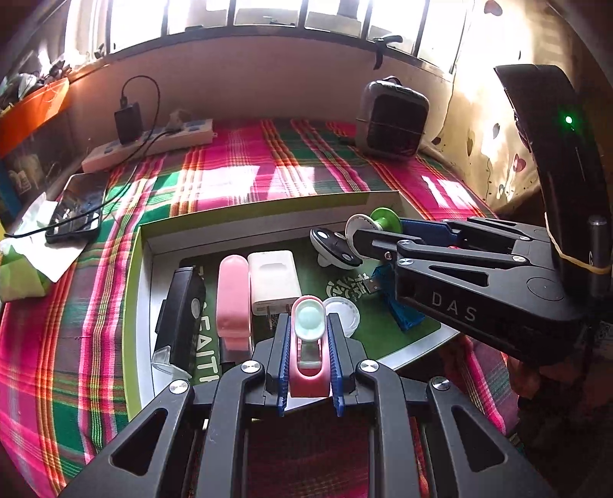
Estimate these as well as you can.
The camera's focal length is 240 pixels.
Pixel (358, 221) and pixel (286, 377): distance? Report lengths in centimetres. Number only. 11.7
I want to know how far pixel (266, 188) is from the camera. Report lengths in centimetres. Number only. 25.5
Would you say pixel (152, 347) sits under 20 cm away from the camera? Yep
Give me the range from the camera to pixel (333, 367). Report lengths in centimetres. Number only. 8.4
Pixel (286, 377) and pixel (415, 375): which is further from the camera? pixel (415, 375)
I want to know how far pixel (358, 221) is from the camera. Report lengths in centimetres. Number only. 16.2
